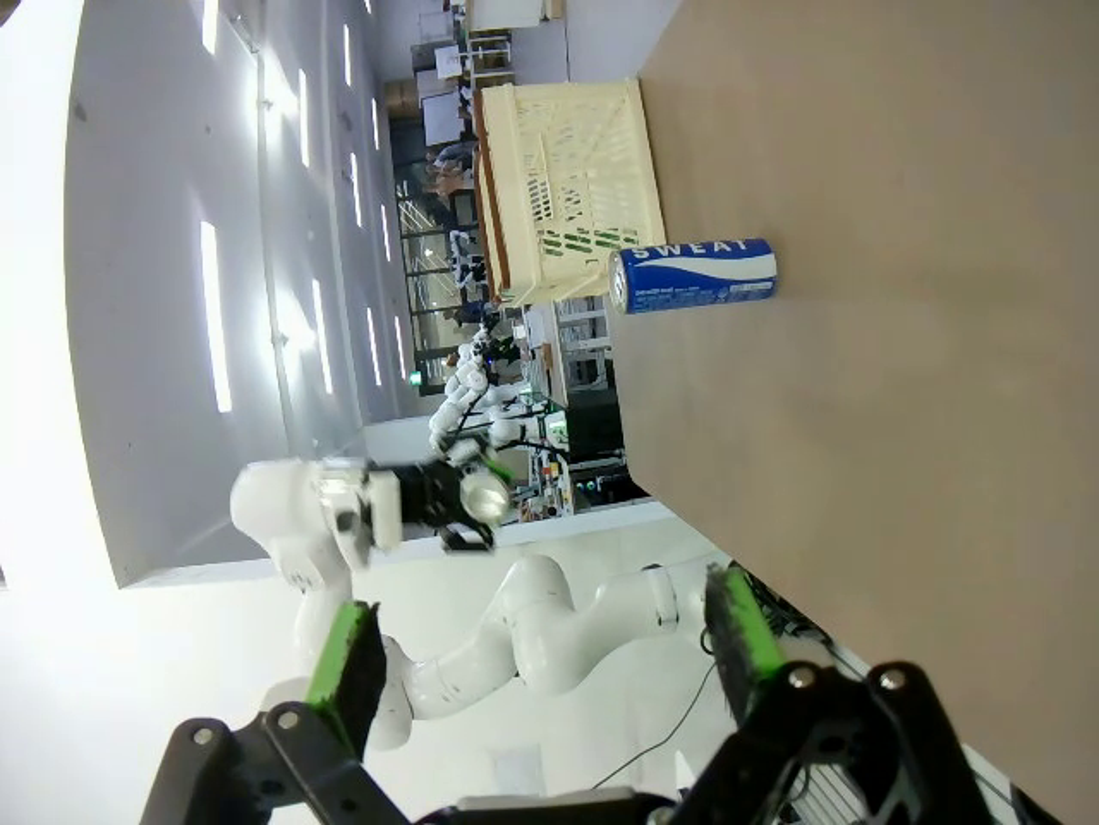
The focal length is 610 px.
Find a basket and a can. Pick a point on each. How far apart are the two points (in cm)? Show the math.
Basket: pixel (570, 181), depth ≈ 69.2 cm
Can: pixel (673, 275), depth ≈ 45.7 cm
Gap across the image ≈ 18.7 cm
Depth gap = 69.2 − 45.7 = 23.5 cm
Distance = √(gap across the image² + depth gap²) = √(18.7² + 23.5²) = 30.0 cm
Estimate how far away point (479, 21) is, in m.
3.303
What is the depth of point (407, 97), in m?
5.632
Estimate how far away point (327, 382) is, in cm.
492.0
